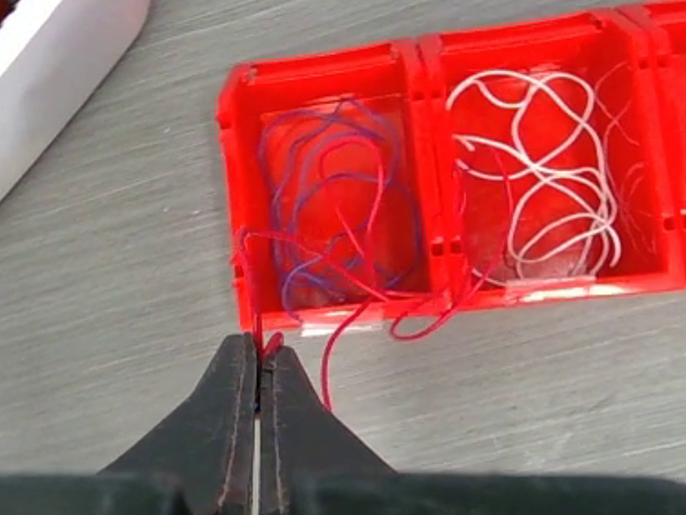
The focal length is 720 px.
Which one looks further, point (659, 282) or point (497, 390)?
point (497, 390)

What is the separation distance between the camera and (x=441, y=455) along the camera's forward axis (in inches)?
18.05

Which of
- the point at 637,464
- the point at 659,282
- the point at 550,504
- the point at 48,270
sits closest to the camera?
the point at 550,504

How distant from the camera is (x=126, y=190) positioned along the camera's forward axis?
0.496 meters

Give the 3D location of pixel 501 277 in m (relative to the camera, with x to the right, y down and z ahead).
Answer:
(0.100, 0.013, 0.466)

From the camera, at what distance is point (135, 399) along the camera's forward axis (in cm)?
47.6

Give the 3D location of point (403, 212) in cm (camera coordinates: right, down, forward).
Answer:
(3.8, -3.0, 47.6)

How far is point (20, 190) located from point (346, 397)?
0.278m

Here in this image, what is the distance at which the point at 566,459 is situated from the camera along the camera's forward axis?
45.4 centimetres

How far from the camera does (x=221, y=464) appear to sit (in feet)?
0.268

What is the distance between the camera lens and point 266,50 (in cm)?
50.2

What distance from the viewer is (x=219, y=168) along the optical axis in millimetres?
494

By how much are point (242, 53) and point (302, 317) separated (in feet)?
0.700

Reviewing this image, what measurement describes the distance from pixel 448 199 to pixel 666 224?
115 mm

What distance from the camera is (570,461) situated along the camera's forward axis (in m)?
0.454

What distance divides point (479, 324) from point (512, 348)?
0.082ft

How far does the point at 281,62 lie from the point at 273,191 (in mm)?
85

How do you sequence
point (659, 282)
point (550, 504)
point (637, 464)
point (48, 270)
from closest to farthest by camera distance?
point (550, 504) → point (659, 282) → point (637, 464) → point (48, 270)

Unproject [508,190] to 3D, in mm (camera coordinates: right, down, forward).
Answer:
(105, -43, 471)

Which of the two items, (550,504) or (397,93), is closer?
(550,504)

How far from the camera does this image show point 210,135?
1.631ft

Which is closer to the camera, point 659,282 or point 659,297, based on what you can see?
point 659,282

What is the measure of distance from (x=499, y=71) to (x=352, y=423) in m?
0.244
